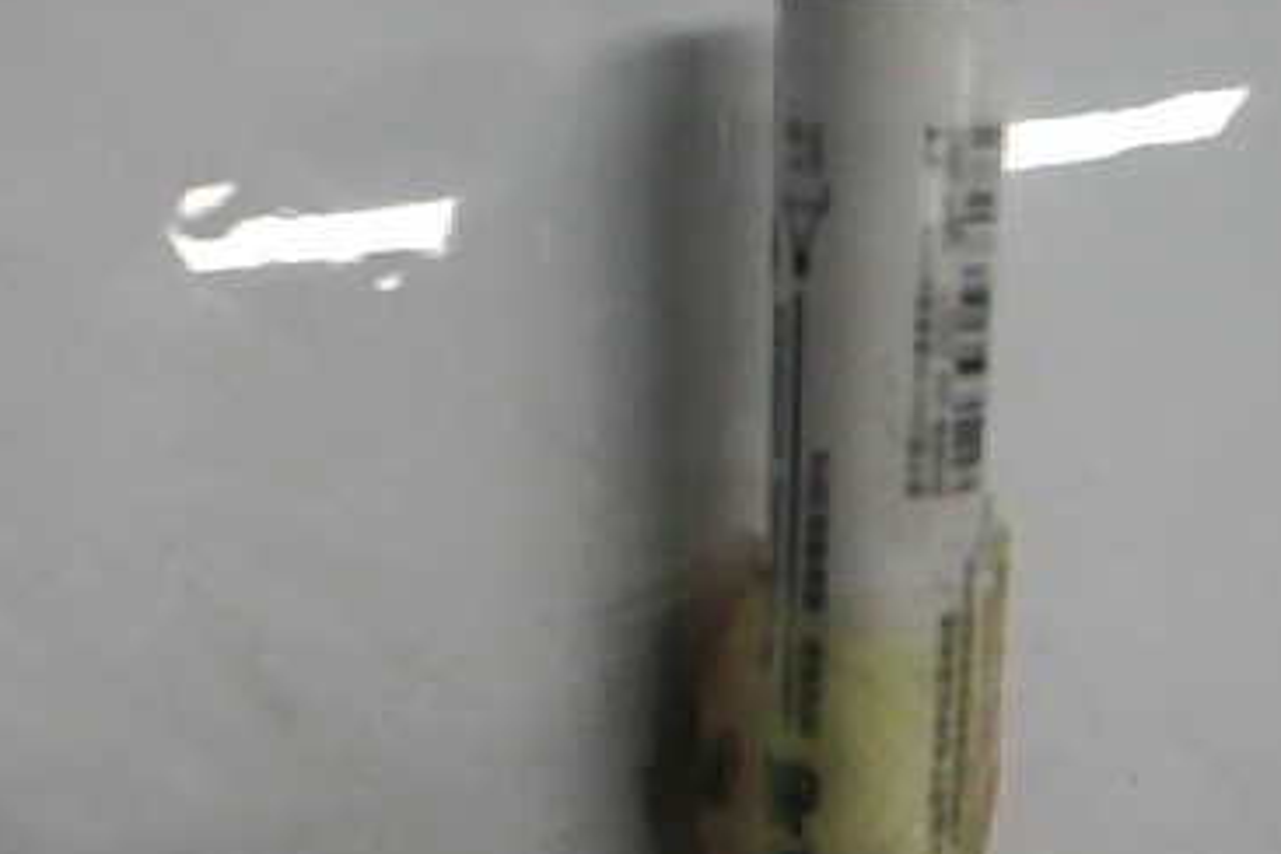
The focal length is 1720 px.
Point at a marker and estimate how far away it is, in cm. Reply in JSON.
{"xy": [890, 561], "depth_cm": 11.7}
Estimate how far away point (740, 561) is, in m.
0.144
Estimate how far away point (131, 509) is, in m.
0.119
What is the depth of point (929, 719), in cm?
12.0
